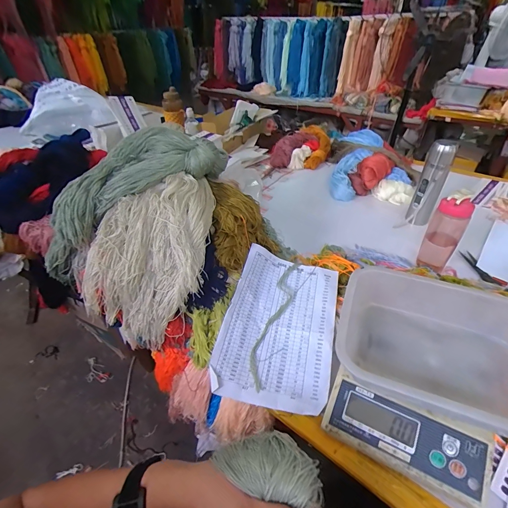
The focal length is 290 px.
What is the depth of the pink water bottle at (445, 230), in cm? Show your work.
Endpoints: (466, 197), (432, 270)
True size ≈ 18.4 cm
Size in pixels = sqrt((466 - 432)^2 + (270 - 197)^2) = 81 px
Distance = focal length * true size / size in pixels = 290 * 18.4 / 81 = 65.9 cm
